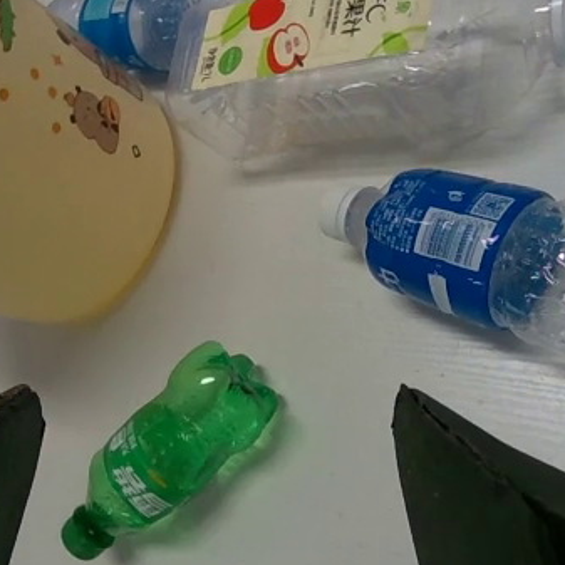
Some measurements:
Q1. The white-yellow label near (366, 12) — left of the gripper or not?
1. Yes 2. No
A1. 2

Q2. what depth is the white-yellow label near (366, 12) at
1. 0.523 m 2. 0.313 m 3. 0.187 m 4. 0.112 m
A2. 2

